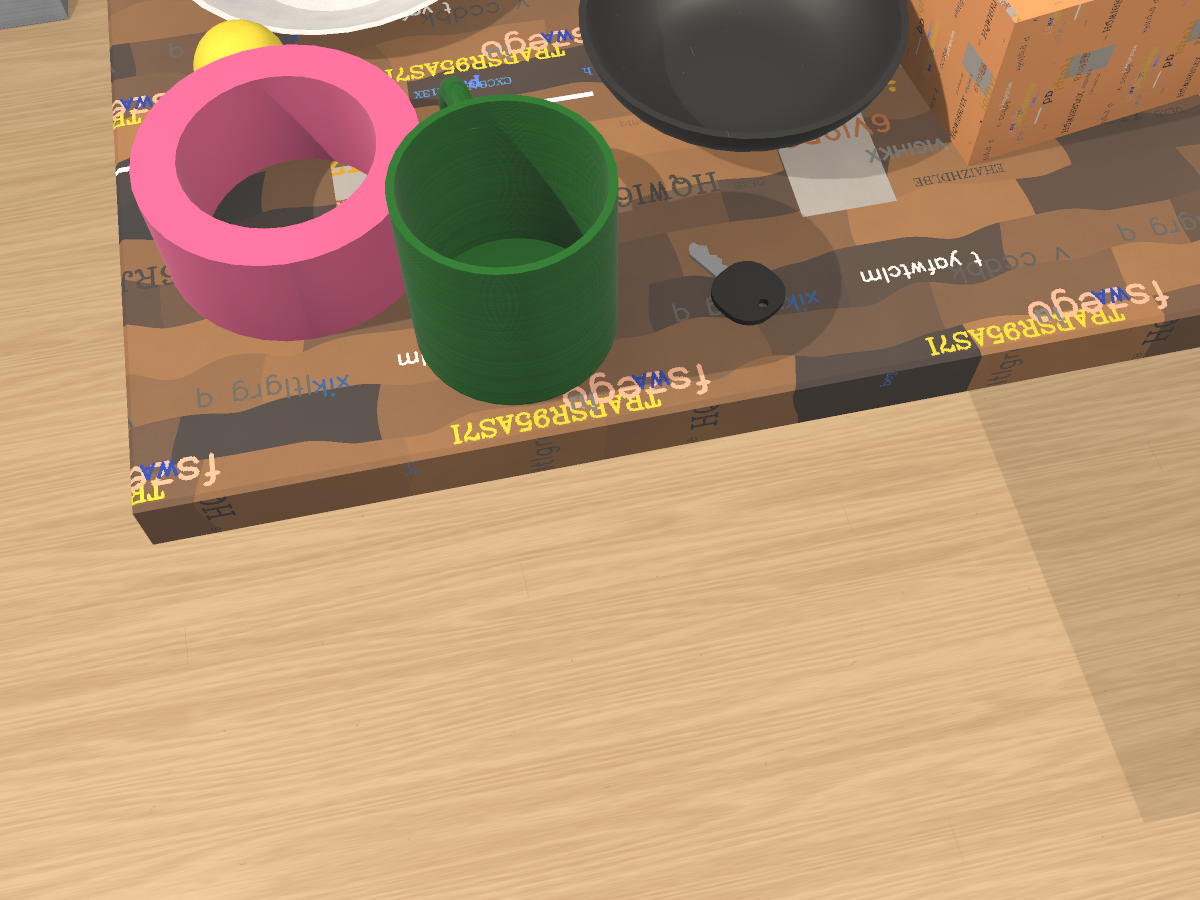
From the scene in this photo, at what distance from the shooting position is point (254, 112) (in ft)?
1.815

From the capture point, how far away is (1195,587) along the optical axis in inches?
57.73

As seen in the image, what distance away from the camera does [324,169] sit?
1.901 feet

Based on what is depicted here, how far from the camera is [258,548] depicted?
149.7 centimetres

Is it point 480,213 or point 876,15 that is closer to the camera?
point 480,213

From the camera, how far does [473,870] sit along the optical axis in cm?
132.6

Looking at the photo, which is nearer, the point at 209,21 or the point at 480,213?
the point at 480,213

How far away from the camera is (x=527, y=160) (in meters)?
0.514

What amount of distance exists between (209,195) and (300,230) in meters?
0.080

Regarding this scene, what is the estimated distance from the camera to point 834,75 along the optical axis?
594 mm

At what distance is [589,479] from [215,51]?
100.4 centimetres

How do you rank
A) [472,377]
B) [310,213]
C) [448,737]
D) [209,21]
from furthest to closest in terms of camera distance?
[448,737] → [209,21] → [310,213] → [472,377]

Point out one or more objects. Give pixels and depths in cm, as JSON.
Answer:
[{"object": "bowl", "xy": [745, 64], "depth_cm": 60.2}]

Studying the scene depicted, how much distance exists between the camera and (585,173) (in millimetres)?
502

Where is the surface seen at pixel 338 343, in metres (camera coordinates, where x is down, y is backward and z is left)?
(-0.041, -0.536, 0.102)

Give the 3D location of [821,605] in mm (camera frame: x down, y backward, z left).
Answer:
(165, -1459, -235)

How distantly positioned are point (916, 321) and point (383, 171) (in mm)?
213

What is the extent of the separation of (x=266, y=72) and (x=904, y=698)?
3.454ft
